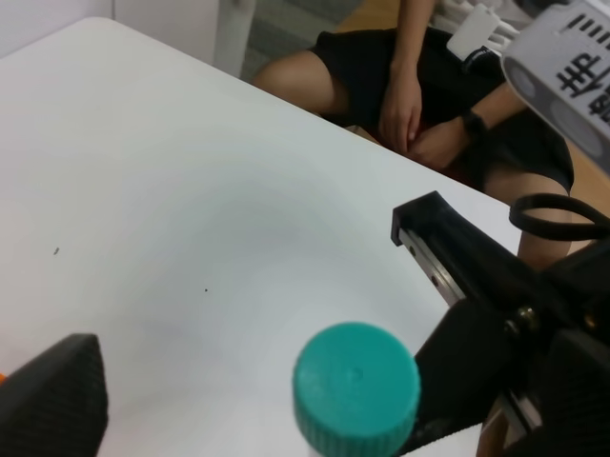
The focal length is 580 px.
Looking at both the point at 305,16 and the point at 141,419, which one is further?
the point at 305,16

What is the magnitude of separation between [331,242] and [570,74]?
40.9cm

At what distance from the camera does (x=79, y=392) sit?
102mm

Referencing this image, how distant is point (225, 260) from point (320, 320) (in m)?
0.094

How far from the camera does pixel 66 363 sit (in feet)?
0.321

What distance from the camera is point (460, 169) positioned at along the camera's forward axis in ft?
3.829

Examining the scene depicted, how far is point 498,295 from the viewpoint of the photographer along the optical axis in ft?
0.582

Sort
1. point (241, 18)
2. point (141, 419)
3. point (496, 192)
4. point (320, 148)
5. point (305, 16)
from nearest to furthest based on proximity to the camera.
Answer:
point (141, 419) → point (320, 148) → point (496, 192) → point (241, 18) → point (305, 16)

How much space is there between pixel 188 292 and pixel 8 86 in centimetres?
29.7

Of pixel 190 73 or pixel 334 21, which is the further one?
pixel 334 21

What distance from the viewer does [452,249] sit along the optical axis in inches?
7.77

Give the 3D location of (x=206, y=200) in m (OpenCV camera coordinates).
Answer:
(-0.096, -0.029, 0.529)

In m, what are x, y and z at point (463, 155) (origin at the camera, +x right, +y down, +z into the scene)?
(0.304, -0.153, 1.155)

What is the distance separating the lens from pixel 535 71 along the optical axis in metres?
0.136

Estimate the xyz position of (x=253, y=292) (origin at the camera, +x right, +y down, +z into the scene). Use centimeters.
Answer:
(-4.7, 4.9, 46.7)

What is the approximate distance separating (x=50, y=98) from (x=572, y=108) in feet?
1.809

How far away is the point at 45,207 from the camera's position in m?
0.474

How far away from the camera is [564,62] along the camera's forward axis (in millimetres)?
131

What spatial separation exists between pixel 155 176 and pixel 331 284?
190mm

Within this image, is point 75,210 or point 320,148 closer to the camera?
point 75,210

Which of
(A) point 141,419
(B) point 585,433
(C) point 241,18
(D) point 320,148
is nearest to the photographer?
(B) point 585,433

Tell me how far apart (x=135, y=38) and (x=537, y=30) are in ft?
2.088

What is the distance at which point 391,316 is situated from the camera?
19.26 inches
